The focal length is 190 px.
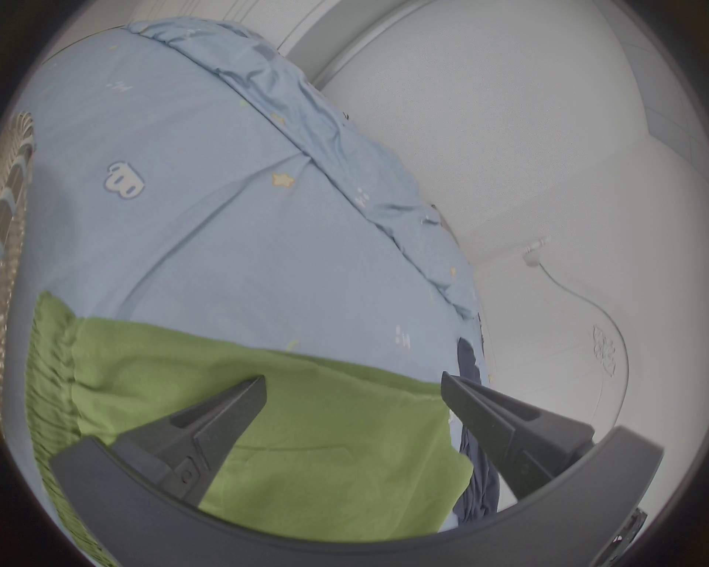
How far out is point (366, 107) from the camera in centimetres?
94.6

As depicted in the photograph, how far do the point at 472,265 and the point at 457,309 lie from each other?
2.670 feet

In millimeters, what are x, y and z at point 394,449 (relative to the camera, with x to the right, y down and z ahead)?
(48, 198, 181)

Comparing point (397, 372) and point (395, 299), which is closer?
point (397, 372)

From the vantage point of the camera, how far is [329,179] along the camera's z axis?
342 mm

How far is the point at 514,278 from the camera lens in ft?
2.906

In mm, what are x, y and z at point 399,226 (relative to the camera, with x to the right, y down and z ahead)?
(104, -131, 423)

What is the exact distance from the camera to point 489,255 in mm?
1161

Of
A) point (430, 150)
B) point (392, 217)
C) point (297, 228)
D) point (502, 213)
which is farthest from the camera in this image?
point (502, 213)

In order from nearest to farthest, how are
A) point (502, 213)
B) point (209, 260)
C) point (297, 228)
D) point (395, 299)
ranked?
point (209, 260) → point (297, 228) → point (395, 299) → point (502, 213)

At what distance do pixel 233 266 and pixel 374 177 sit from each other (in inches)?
13.67

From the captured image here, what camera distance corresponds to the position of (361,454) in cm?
15.4

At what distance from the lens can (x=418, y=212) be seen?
0.492 m

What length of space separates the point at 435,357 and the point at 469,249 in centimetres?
128.6

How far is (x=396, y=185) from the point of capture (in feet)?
1.525

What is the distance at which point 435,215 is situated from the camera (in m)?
0.598

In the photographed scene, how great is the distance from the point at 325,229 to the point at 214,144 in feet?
0.627

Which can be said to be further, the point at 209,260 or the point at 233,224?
the point at 233,224

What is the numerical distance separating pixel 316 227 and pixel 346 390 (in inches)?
8.16

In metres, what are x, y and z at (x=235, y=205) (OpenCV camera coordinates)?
(-0.126, -0.082, 0.174)

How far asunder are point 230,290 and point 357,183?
1.060 feet

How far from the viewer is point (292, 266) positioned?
0.203 meters

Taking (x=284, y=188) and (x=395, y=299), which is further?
(x=395, y=299)
